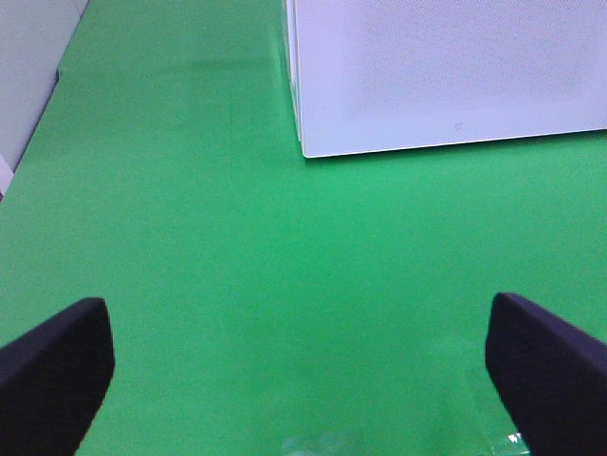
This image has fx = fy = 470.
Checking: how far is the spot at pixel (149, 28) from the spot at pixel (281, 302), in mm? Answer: 683mm
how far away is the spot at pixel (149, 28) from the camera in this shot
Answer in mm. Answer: 890mm
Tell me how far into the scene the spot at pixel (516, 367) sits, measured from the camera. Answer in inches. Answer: 4.3in
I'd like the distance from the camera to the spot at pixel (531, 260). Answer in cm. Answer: 44.6cm
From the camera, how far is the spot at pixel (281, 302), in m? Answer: 0.427m
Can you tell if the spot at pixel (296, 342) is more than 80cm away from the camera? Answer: nope
